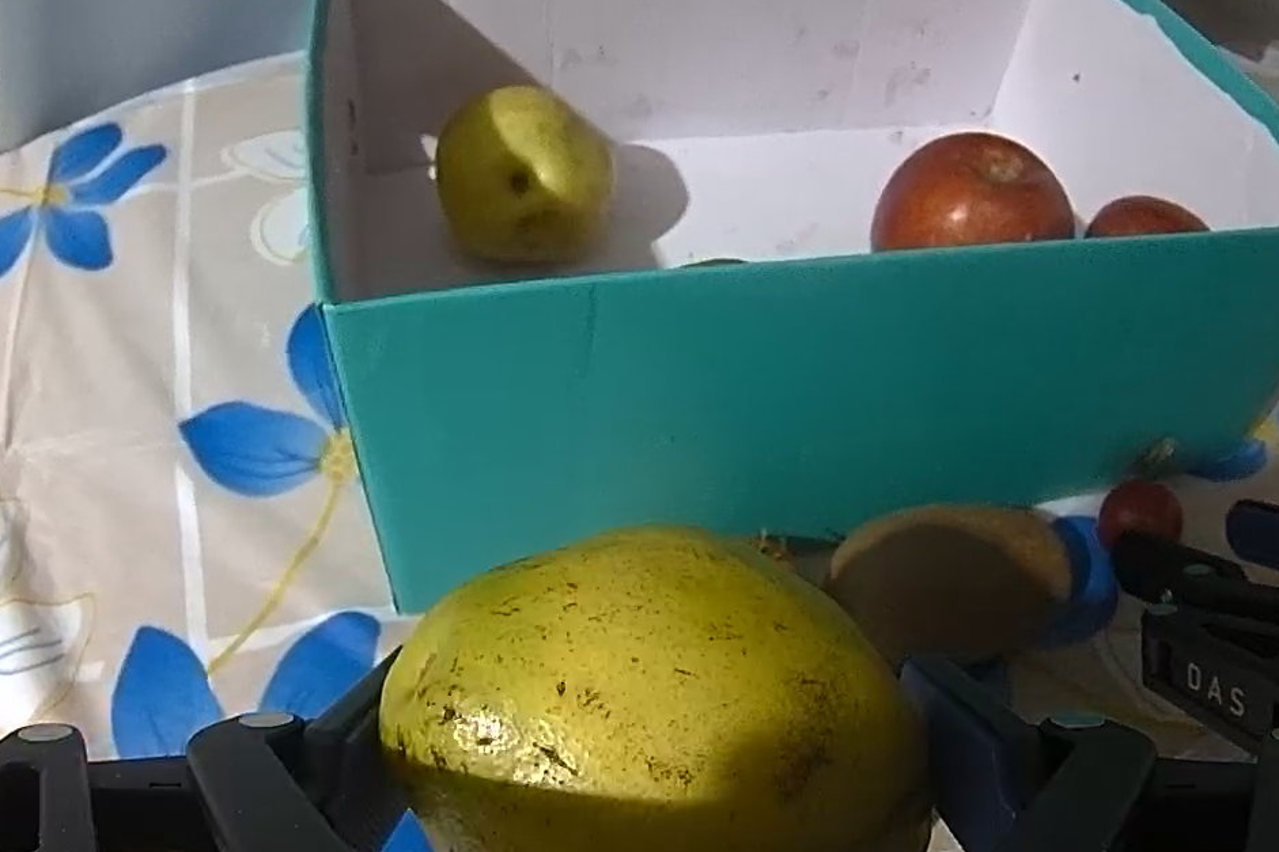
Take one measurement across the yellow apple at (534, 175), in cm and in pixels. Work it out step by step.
Actual size ≈ 5.7 cm
Endpoints: (436, 187), (613, 167)
Size in pixels = √((613 - 436)² + (187 - 167)²) = 178 px
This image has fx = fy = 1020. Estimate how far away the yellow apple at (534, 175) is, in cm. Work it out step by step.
Depth = focal length · actual size / size in pixels = 1020 · 5.7 / 178 = 32.7 cm
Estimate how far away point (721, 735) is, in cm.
10.1
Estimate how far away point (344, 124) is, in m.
0.29
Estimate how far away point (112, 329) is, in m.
0.31
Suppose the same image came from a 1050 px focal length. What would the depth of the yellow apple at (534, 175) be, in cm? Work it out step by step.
Depth = focal length · actual size / size in pixels = 1050 · 5.7 / 178 = 33.6 cm
